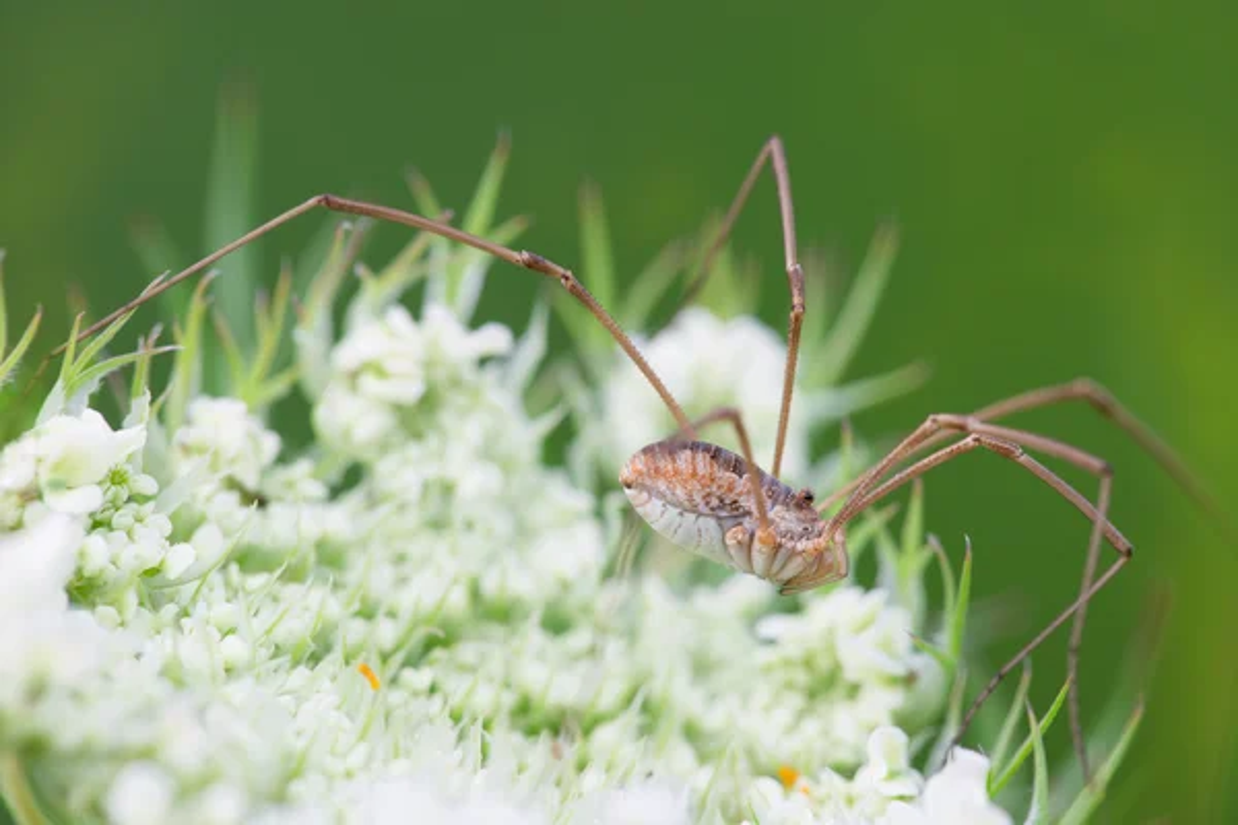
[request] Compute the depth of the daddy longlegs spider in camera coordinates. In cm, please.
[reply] 6.5
